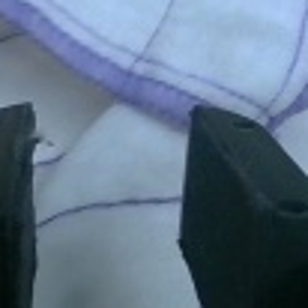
The folded cloth seen at x=255, y=34 is at a depth of 0.162 m.
From the lens, the point at x=237, y=159 is about 0.089 m away.
The distance between the lens and the point at x=22, y=237 is 0.081 m.
